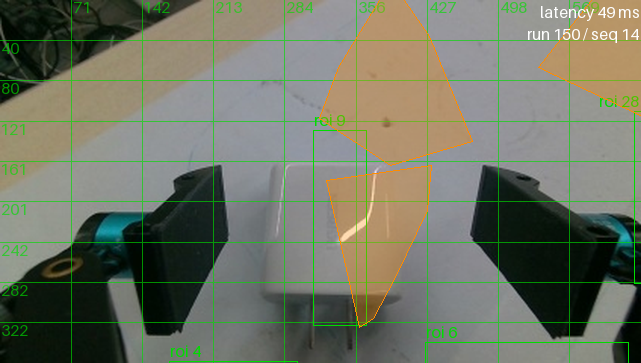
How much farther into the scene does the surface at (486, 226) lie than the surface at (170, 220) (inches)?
1.0 inches.
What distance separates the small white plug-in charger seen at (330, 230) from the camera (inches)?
Its depth is about 4.5 inches.
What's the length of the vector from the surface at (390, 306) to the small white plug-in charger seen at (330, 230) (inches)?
Best guess: 1.7 inches.
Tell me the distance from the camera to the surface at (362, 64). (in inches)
It's 7.3 inches away.
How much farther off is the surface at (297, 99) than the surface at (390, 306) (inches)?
My estimate is 1.8 inches.
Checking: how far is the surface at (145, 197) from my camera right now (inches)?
The surface at (145, 197) sits about 5.8 inches away.
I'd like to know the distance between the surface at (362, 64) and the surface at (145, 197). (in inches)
Somewhere around 5.2 inches.
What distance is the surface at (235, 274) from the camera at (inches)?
I'd say 5.2 inches.
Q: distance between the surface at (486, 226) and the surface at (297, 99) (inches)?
About 4.5 inches, straight-line.
